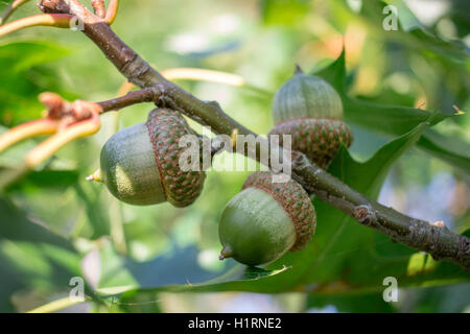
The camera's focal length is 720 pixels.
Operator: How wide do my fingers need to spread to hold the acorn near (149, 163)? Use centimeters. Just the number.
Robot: 1.9
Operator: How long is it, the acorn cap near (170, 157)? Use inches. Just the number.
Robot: 0.8
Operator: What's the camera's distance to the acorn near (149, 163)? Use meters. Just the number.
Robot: 0.146
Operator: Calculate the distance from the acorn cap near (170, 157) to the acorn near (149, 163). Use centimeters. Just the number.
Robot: 0.4
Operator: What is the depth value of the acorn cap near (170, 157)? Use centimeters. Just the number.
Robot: 14.5
